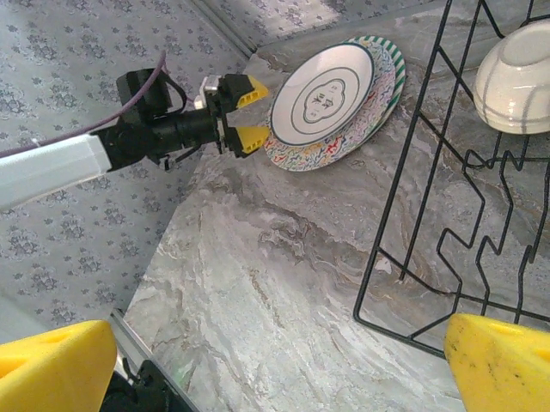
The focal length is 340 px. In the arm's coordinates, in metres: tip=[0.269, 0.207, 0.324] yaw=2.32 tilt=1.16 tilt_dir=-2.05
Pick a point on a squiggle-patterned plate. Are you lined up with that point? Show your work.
Squiggle-patterned plate: at (339, 146)
Where the gripper would land, going straight down: (494, 397)
Offset right in the picture ≈ -0.091 m
Offset up in the picture ≈ 0.338 m
Picture right, in the arm's axes = (cos(yaw), sin(yaw)) = (cos(2.32), sin(2.32)) = (-0.681, 0.732)
Picture up, in the arm's axes = (-sin(yaw), cos(yaw)) = (-0.732, -0.681)
Move = offset right × picture right + offset up × picture up = -0.091 × (-0.681, 0.732) + 0.338 × (-0.732, -0.681) = (-0.185, -0.297) m
New position = tip + move = (0.269, 0.207) + (-0.185, -0.297) = (0.084, -0.090) m
Distance to move = √((-0.185)² + (-0.297)²) = 0.350 m
Lined up (within 0.02 m)? 0.350 ≥ 0.02, so no
